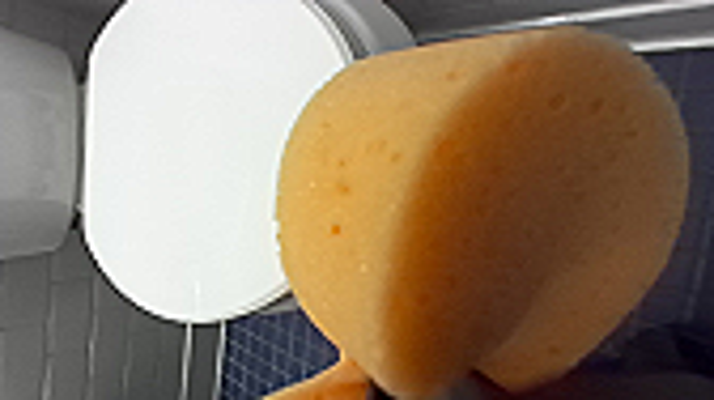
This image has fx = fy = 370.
Q: Distance from point x=142, y=78 to point x=142, y=48, in cm? Tell me briefly.
A: ~3.3 centimetres
Q: Point x=235, y=210 and point x=48, y=359: distance, in cm? Answer in a sentence.
A: They're about 75.5 centimetres apart.
Q: is point x=227, y=248 further away than 20 centimetres from cam
A: yes
Q: Give me the depth of point x=142, y=48. (Unit: cm) Tell me briefly.
A: Roughly 41.3 centimetres from the viewpoint.
